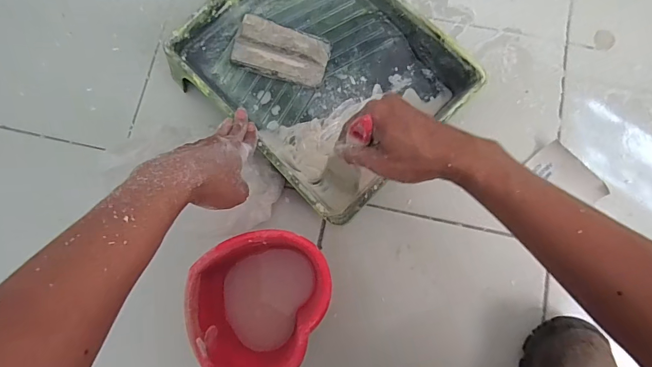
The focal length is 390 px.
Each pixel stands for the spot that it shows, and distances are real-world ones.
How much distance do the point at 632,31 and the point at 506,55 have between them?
0.601 ft

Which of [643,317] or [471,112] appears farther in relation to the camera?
[471,112]

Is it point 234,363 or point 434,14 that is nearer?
point 234,363

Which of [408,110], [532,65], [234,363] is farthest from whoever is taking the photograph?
[532,65]

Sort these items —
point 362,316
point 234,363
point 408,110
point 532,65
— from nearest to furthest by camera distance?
point 408,110
point 234,363
point 362,316
point 532,65

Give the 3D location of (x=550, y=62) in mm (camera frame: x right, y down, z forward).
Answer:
(332, -181, 579)

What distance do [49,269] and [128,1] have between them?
0.53 meters

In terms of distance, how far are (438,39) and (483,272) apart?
316 mm

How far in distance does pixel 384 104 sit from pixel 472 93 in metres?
0.19

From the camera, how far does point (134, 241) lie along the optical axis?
243 millimetres

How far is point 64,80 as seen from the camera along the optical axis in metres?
0.57

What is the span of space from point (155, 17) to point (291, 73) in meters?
0.25

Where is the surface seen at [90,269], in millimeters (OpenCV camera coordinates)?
(-130, 47, 214)

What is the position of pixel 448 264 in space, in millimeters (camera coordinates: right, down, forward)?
(164, 107, 536)

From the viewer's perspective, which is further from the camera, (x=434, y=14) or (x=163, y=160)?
(x=434, y=14)

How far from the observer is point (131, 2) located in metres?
0.58

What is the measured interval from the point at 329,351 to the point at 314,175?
0.753 feet

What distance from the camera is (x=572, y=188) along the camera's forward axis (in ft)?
1.79

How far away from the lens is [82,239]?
8.93 inches

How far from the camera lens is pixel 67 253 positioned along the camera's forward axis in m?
0.22

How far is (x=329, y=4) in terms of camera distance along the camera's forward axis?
54.8 cm

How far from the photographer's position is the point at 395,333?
520 millimetres

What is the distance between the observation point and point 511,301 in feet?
1.73
